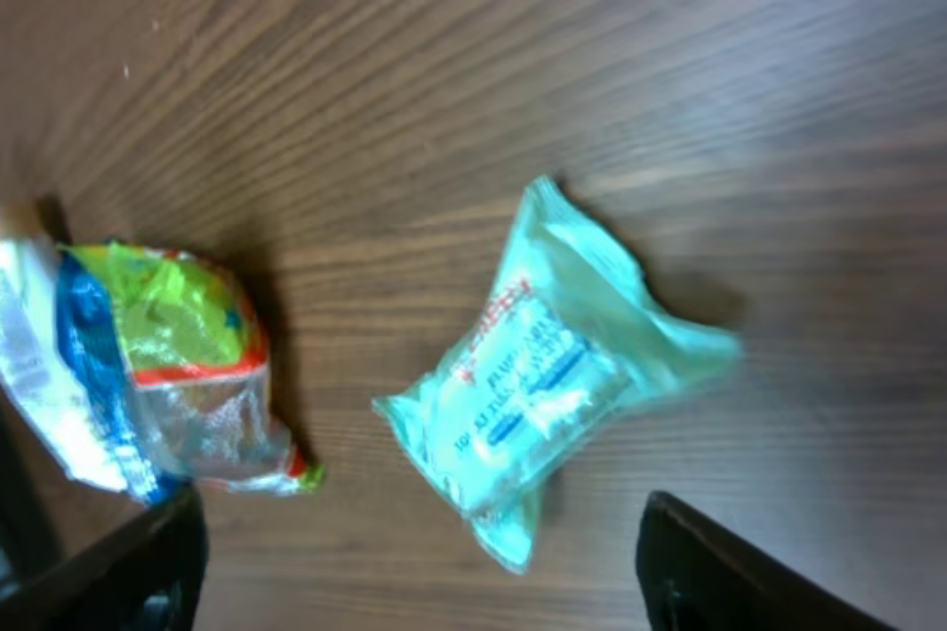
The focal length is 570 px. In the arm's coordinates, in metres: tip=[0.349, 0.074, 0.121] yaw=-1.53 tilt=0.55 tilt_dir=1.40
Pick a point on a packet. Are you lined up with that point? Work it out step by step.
Packet: pixel (574, 353)
Where the gripper would land: (582, 343)
Offset right in the image ≈ -0.002 m
Offset up in the image ≈ -0.004 m
Image right, in the arm's axes = (cos(yaw), sin(yaw)) = (cos(-1.53), sin(-1.53)) = (0.041, -0.999)
Image up, in the arm's axes = (-sin(yaw), cos(yaw)) = (0.999, 0.041)
Move = offset right × image right + offset up × image up = -0.002 × (0.041, -0.999) + (-0.004) × (0.999, 0.041) = (-0.004, 0.002) m
New position = tip + move = (0.349, 0.074) + (-0.004, 0.002) = (0.345, 0.076) m
Distance to move = √((-0.004)² + 0.002²) = 0.004 m
Lined up (within 0.02 m)? 0.004 < 0.02, so yes
